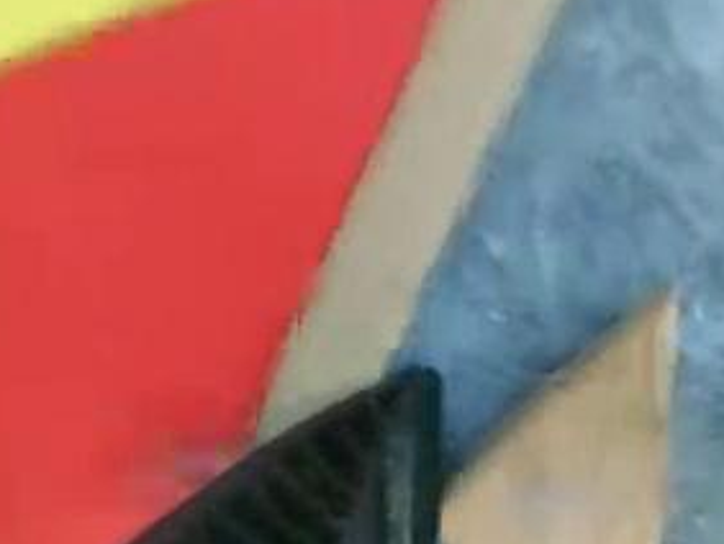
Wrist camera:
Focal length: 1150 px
The distance from the camera to the surface at (x=512, y=542) is 11.7 centimeters.
The distance between the camera and the surface at (x=517, y=535) comes out to 11.7 centimeters.
The depth at the surface at (x=381, y=468) is 11.0 centimeters.
The distance of the surface at (x=512, y=542) from the surface at (x=19, y=478) is about 4.8 centimeters.
From the lens, the surface at (x=635, y=350) is about 11.1 centimeters away.
Looking through the camera, the surface at (x=679, y=57) is about 11.1 centimeters away.
By my estimate, the surface at (x=19, y=478) is 11.8 centimeters from the camera.
